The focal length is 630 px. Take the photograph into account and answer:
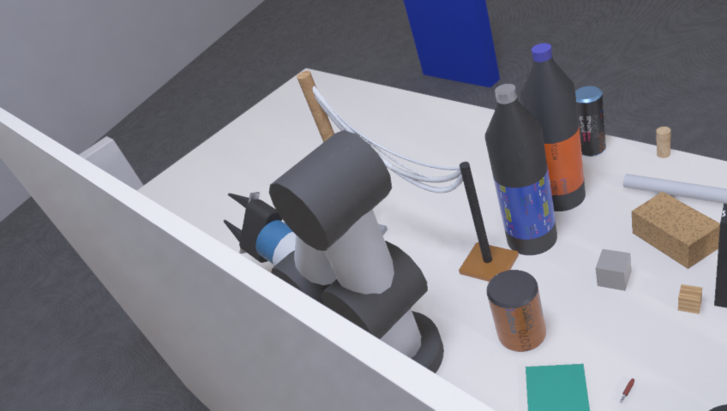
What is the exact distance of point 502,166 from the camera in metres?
0.982

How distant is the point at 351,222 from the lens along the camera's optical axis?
0.769 metres

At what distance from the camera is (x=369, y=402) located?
0.487 m

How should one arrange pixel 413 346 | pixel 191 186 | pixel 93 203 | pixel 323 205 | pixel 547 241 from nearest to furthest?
1. pixel 323 205
2. pixel 93 203
3. pixel 413 346
4. pixel 547 241
5. pixel 191 186

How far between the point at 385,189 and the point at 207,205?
831 millimetres

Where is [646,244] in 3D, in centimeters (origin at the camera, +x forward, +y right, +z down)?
(103.7, 46.6, 6.4)

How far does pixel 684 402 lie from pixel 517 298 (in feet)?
0.811

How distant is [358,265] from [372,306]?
0.067m

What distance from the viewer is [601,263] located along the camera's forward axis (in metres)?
0.981

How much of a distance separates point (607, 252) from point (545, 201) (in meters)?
0.123

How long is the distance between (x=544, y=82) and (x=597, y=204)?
0.272 m

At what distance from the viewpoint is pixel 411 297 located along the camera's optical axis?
0.892 meters

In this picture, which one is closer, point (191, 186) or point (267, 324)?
point (267, 324)

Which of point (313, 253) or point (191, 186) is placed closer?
point (313, 253)

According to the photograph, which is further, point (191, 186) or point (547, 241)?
point (191, 186)

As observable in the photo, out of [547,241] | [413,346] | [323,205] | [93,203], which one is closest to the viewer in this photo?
[323,205]

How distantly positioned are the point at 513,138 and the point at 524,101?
12.0 cm

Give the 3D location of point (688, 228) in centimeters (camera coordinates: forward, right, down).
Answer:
(96.9, 50.1, 3.5)

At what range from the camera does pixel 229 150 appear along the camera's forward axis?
1.693m

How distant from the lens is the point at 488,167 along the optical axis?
4.302ft

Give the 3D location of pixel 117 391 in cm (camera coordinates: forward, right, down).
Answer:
(207.2, -81.1, 61.4)

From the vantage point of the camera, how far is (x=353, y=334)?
0.452m

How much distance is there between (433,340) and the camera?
97.3 cm
